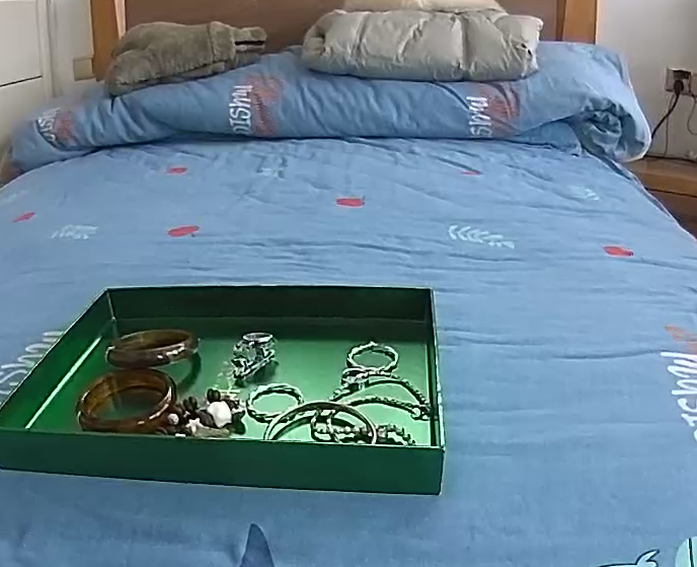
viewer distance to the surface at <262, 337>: 0.483 meters
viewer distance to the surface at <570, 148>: 1.403 meters
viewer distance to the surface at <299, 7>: 1.776 meters
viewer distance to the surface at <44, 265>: 0.740 meters
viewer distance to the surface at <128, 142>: 1.473 meters
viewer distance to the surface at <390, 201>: 0.936 meters
